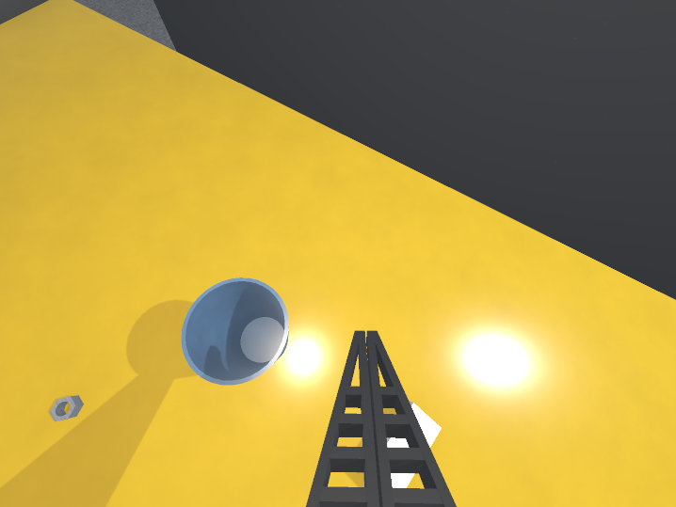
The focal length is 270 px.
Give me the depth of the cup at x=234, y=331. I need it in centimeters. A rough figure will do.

Roughly 28 cm from the viewpoint.

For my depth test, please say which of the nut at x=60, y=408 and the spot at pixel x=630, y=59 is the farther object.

The spot at pixel x=630, y=59 is deeper.

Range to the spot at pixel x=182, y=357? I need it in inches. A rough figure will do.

Roughly 11 in.

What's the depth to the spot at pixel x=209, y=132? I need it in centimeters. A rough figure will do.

That's 41 cm.

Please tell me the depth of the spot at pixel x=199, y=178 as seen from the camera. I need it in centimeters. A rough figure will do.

38 cm, roughly.

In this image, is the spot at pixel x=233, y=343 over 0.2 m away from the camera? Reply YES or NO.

YES

